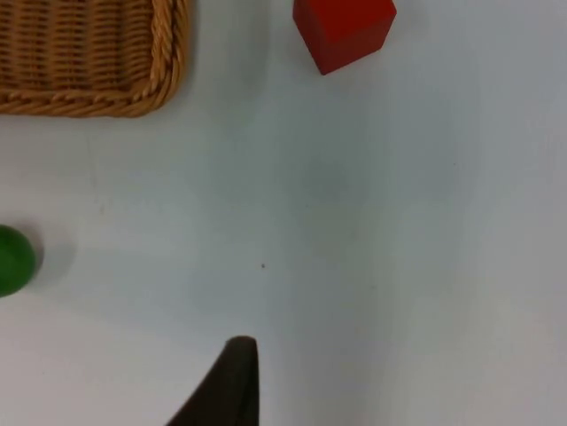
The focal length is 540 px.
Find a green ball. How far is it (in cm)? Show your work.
Position in the image: (13, 259)
Endpoints: (18, 231), (18, 290)
Span in the image = 290 - 231 = 59 px
Physical span ~ 3.5 cm
Distance = focal length * physical span / span in the image = 540 * 3.5 / 59 = 32.0 cm
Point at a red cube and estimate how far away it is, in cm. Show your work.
Position in the image: (344, 31)
Endpoints: (302, 37), (385, 37)
Span in the image = 385 - 302 = 83 px
Physical span ~ 5.6 cm
Distance = focal length * physical span / span in the image = 540 * 5.6 / 83 = 36.4 cm
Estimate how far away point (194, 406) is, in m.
0.087
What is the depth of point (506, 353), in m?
0.347
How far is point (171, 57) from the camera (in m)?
0.307
